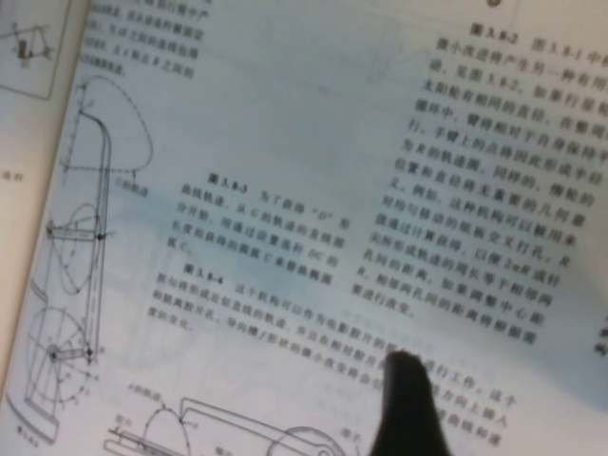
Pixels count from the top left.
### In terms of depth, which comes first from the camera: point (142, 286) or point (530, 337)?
point (530, 337)

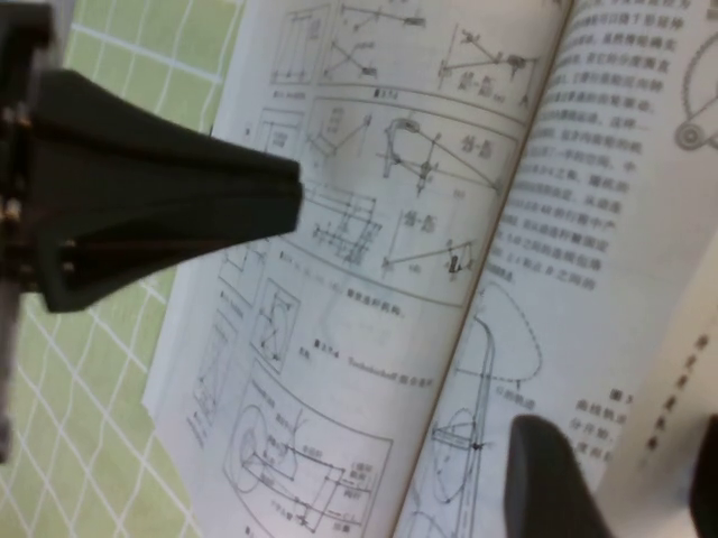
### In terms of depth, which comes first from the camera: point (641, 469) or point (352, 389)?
point (641, 469)

